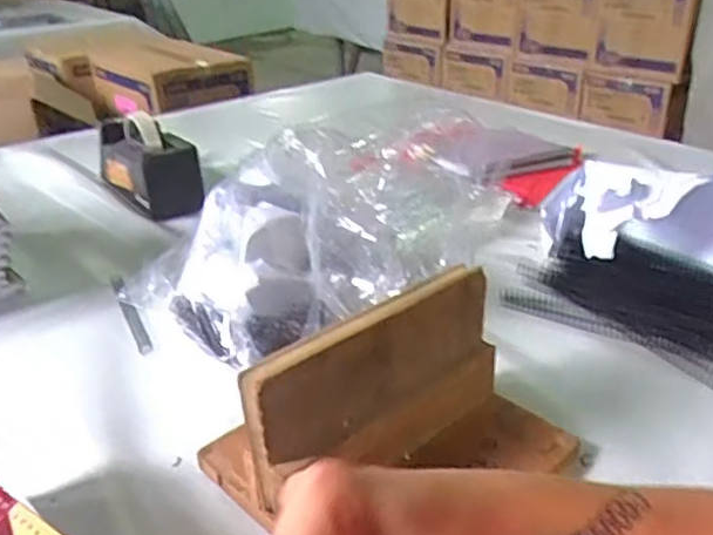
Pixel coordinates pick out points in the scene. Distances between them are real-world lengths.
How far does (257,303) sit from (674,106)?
1.539 metres

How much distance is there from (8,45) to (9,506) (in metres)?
2.011

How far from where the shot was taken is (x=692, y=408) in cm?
54.8

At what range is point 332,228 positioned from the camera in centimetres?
55.6

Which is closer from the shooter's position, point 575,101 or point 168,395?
point 168,395

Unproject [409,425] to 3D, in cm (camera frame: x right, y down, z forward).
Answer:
(3.9, 11.4, 48.9)

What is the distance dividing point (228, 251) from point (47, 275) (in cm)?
39.3

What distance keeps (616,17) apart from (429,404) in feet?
5.498

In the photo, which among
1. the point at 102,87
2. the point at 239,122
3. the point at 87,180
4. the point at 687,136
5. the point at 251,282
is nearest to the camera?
the point at 251,282

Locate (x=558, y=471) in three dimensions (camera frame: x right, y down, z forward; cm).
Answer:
(14.7, 14.8, 48.6)

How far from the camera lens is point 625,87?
190.9 centimetres

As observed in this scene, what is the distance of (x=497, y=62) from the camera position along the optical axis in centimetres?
214.2

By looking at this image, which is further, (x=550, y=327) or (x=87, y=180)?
(x=87, y=180)

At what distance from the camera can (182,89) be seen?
5.881 ft

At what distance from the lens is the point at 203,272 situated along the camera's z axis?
0.633 m

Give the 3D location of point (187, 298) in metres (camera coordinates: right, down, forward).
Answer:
(-0.158, 0.029, 0.649)

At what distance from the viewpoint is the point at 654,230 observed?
2.338 feet

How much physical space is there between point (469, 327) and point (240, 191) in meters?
0.237

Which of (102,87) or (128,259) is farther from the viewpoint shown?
(102,87)

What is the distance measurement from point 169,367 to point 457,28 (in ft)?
5.974

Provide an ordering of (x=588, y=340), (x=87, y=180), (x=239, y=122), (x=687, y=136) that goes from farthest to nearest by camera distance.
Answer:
(x=687, y=136)
(x=239, y=122)
(x=87, y=180)
(x=588, y=340)

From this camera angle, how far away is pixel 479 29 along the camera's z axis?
212.2 cm

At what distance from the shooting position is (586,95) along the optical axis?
1998 mm
